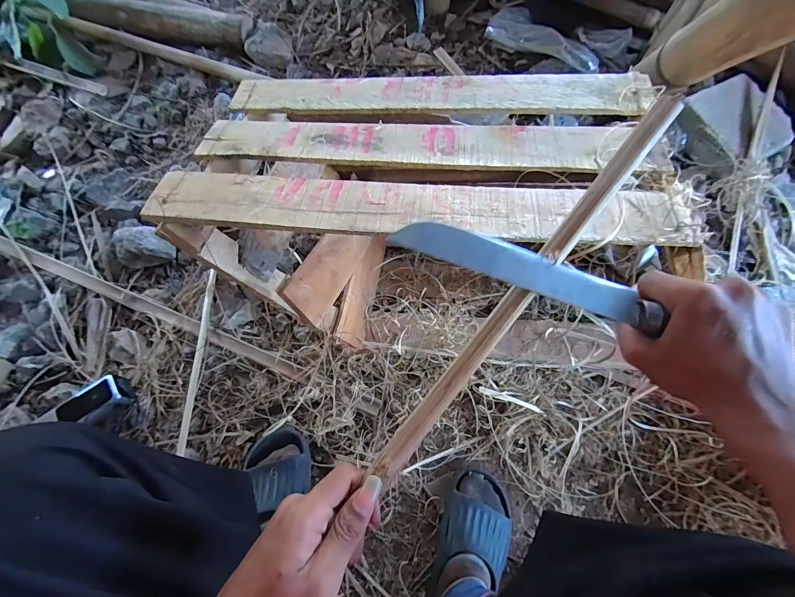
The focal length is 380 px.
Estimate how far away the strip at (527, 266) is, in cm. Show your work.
Opposite edges: (682, 90), (386, 489)
Actual size ≈ 34.9 cm
Size in the image = √((682 − 386)² + (489 − 90)²) = 497 px
Distance = focal length × actual size / size in the image = 380 × 34.9 / 497 = 26.7 cm
